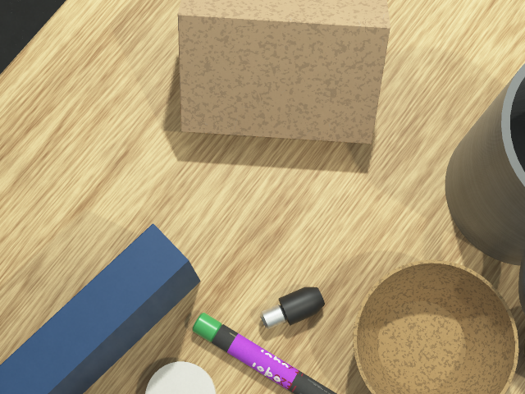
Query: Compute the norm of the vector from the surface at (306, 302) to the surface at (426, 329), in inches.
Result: 3.0 inches.
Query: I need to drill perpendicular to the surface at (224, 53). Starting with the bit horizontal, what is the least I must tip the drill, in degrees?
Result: 36°.
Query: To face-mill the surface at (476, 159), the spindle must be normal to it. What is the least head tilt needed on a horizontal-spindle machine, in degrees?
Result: 0°.
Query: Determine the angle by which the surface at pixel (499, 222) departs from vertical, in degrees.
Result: 0°.
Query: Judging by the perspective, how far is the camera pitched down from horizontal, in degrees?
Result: 77°.
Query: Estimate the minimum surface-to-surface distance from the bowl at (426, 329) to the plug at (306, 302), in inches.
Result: 1.0 inches.
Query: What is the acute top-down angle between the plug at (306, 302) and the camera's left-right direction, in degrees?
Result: 23°.
